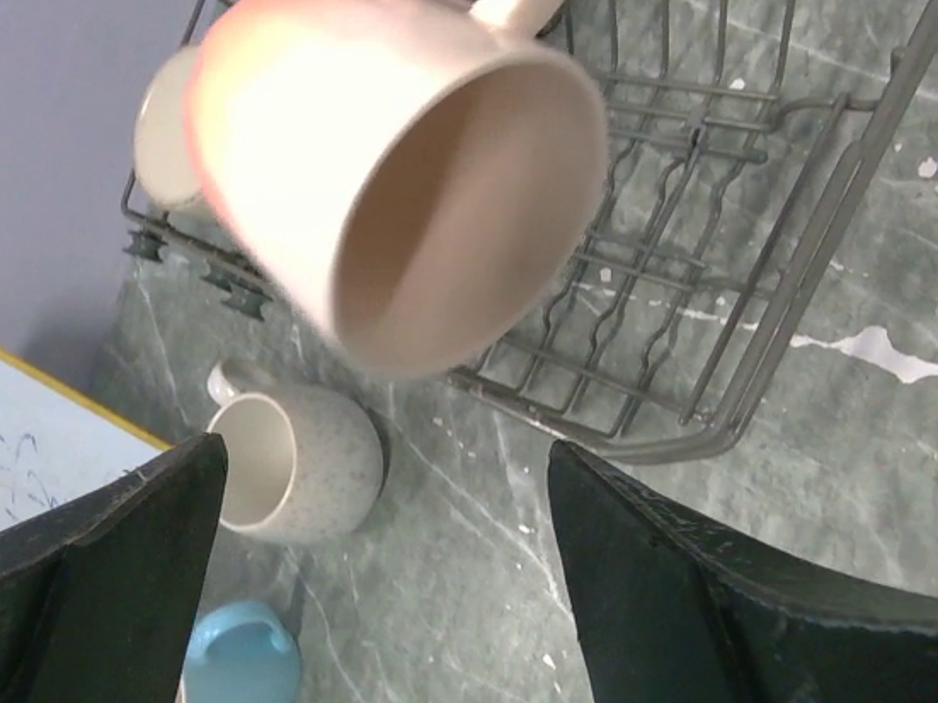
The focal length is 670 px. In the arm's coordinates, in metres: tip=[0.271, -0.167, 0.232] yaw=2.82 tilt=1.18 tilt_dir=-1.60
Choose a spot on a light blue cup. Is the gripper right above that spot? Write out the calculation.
Light blue cup: at (244, 664)
Spot straight below the gripper: (661, 489)
Gap right in the image ≈ -0.226 m
Gap up in the image ≈ -0.097 m
Image right, in the arm's axes = (cos(yaw), sin(yaw)) = (cos(2.82), sin(2.82)) = (-0.949, 0.316)
Image up, in the arm's axes = (-sin(yaw), cos(yaw)) = (-0.316, -0.949)
Move = gap right × image right + gap up × image up = -0.226 × (-0.949, 0.316) + (-0.097) × (-0.316, -0.949) = (0.245, 0.021) m
Goal = tip + move = (0.271, -0.167) + (0.245, 0.021) = (0.516, -0.146) m
Distance to move = √(0.245² + 0.021²) = 0.246 m
Lined up (within 0.02 m)? 0.246 ≥ 0.02, so no
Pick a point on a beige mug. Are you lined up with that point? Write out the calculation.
Beige mug: at (331, 116)
Spot straight below the gripper: (661, 489)
Gap right in the image ≈ 0.009 m (measured parallel to the ground, though from here the point appears left of the landing spot)
Gap up in the image ≈ 0.063 m
Image right, in the arm's axes = (cos(yaw), sin(yaw)) = (cos(2.82), sin(2.82)) = (-0.949, 0.316)
Image up, in the arm's axes = (-sin(yaw), cos(yaw)) = (-0.316, -0.949)
Move = gap right × image right + gap up × image up = 0.009 × (-0.949, 0.316) + 0.063 × (-0.316, -0.949) = (-0.028, -0.057) m
Goal = tip + move = (0.271, -0.167) + (-0.028, -0.057) = (0.243, -0.224) m
Distance to move = √((-0.028)² + (-0.057)²) = 0.064 m
Lined up (within 0.02 m)? 0.064 ≥ 0.02, so no
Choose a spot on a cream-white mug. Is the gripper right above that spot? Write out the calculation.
Cream-white mug: at (303, 448)
Spot straight below the gripper: (661, 489)
Gap right in the image ≈ -0.159 m
Gap up in the image ≈ 0.023 m
Image right, in the arm's axes = (cos(yaw), sin(yaw)) = (cos(2.82), sin(2.82)) = (-0.949, 0.316)
Image up, in the arm's axes = (-sin(yaw), cos(yaw)) = (-0.316, -0.949)
Move = gap right × image right + gap up × image up = -0.159 × (-0.949, 0.316) + 0.023 × (-0.316, -0.949) = (0.144, -0.072) m
Goal = tip + move = (0.271, -0.167) + (0.144, -0.072) = (0.415, -0.239) m
Distance to move = √(0.144² + (-0.072)²) = 0.161 m
Lined up (within 0.02 m)? 0.161 ≥ 0.02, so no
